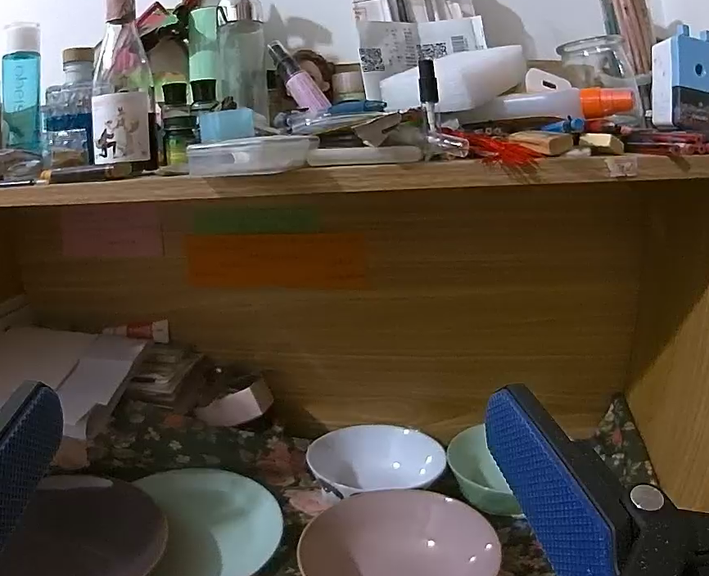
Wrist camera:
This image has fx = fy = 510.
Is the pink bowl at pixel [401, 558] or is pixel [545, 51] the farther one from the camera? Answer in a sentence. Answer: Between the pink bowl at pixel [401, 558] and pixel [545, 51], the object deeper in the scene is pixel [545, 51].
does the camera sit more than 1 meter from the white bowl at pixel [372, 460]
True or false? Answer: false
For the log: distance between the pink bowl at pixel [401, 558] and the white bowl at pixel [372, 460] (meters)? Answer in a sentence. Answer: The segment joining the pink bowl at pixel [401, 558] and the white bowl at pixel [372, 460] has a length of 0.158 meters.
